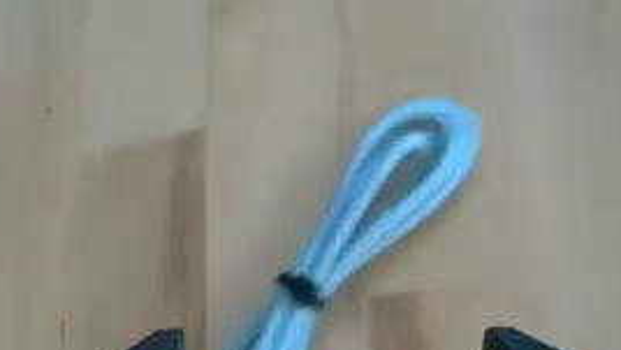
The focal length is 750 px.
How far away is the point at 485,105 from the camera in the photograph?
8.03 inches

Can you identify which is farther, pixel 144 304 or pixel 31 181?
pixel 31 181

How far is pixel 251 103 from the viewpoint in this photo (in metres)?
0.225

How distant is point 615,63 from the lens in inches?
7.83

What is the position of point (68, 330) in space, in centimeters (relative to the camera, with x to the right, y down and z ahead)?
(-7.0, 4.5, 21.0)

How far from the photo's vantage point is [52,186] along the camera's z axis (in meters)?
0.233

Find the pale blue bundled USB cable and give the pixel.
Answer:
(293,304)

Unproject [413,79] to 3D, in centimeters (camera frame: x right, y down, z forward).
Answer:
(2.8, -2.6, 21.3)

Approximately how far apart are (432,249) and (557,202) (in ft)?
0.106

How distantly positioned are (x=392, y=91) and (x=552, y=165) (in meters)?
0.048

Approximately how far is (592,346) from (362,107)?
8.7 centimetres

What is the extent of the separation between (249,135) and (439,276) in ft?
0.230

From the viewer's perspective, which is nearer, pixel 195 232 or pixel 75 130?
pixel 195 232

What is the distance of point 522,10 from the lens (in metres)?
0.212

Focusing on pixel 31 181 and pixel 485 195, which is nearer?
pixel 485 195

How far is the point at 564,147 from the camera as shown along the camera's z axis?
0.193 m

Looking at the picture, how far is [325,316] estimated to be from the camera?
0.192 meters

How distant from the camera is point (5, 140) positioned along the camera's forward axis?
24.6 cm
